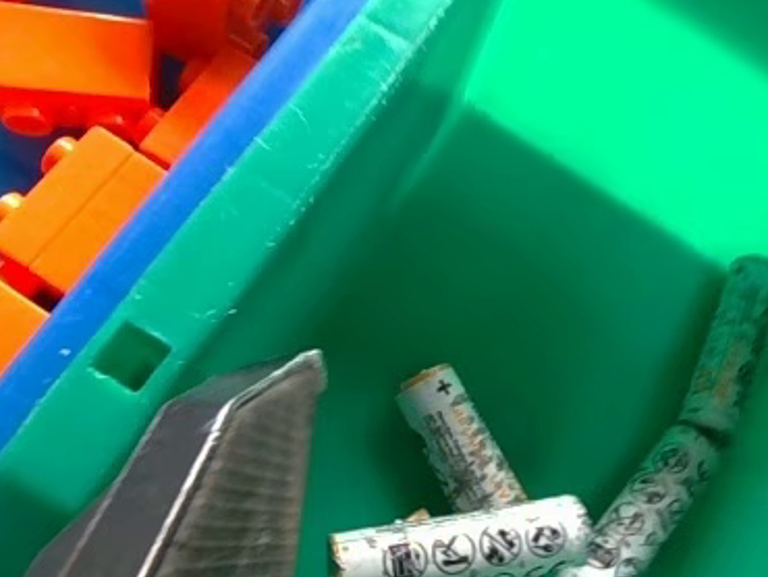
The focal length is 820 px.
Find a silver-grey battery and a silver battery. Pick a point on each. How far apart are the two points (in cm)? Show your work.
Silver-grey battery: pixel (640, 521), depth ≈ 18.0 cm
Silver battery: pixel (675, 470), depth ≈ 18.7 cm
Gap in the image plane ≈ 1.4 cm
Depth gap = 18.7 - 18.0 = 0.7 cm
Straight-line distance = √(gap in the image plane² + depth gap²) = √(1.4² + 0.7²) = 1.6 cm
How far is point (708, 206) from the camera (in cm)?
20.2
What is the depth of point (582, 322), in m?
0.20
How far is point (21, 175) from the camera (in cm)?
17.2
